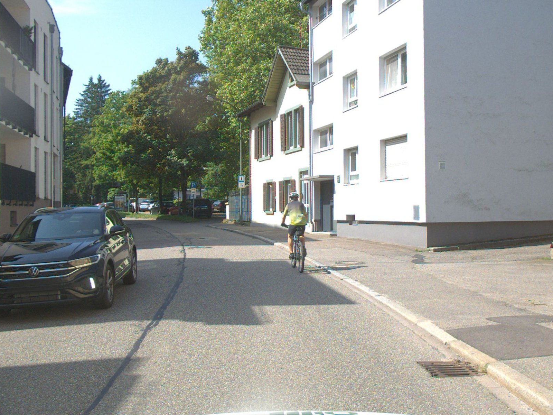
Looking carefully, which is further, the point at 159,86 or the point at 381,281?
the point at 159,86

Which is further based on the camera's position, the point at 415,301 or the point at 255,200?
the point at 255,200

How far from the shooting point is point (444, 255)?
15.7m

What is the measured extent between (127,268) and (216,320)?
3322mm

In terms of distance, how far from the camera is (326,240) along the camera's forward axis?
68.0 ft

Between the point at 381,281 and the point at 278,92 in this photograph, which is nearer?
the point at 381,281

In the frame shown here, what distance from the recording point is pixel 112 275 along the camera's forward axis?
8799 mm

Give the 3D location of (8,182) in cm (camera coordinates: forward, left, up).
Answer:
(2099, 1003, 88)

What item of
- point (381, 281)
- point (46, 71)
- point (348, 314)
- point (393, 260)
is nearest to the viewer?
point (348, 314)

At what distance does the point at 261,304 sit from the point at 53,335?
302 centimetres

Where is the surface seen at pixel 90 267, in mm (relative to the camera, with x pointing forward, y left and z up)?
(8551, 2837, -872)

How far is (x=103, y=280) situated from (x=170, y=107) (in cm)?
4185

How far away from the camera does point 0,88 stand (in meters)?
20.2

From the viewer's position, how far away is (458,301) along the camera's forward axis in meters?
8.48

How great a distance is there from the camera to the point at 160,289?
1021cm

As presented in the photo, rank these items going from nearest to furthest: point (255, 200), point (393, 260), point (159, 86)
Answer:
point (393, 260), point (255, 200), point (159, 86)

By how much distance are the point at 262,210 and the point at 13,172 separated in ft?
47.7

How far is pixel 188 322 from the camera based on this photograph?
23.9 feet

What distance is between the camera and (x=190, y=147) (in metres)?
44.1

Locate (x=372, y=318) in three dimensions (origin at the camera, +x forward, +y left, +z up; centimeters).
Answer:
(755, -130, -143)

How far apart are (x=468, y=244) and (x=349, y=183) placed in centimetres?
601

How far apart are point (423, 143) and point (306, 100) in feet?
33.6

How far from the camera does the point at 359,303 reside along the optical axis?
8.80m
